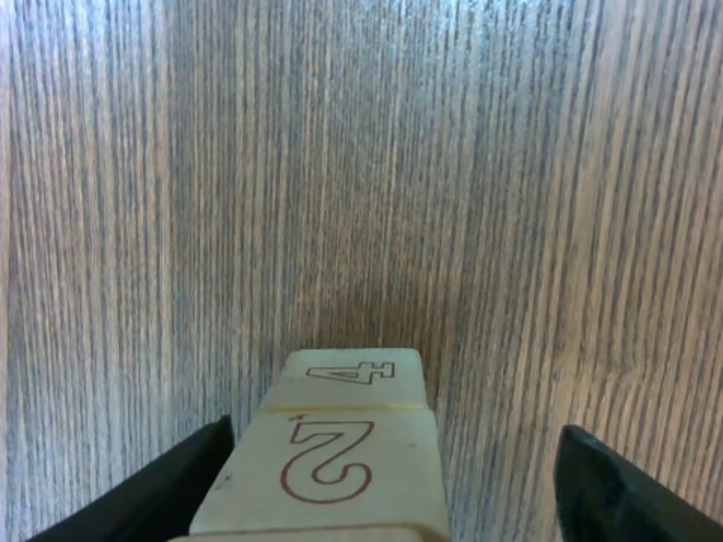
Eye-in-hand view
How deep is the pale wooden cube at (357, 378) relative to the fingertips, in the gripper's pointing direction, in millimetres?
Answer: 6
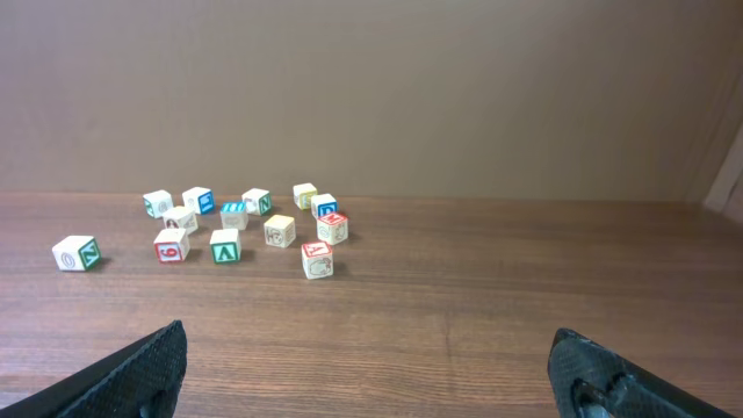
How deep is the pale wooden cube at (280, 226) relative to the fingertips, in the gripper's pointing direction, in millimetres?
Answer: 354
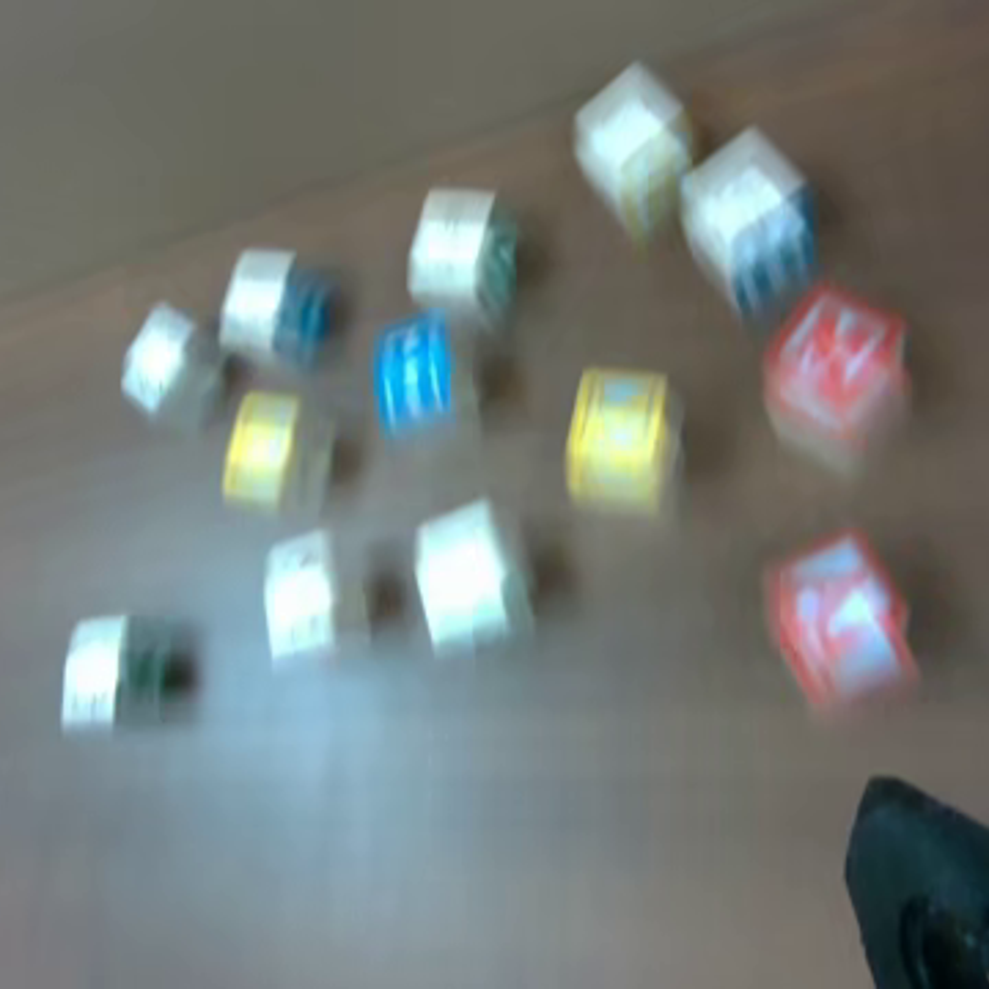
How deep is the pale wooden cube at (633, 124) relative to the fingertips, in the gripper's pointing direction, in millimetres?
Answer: 274
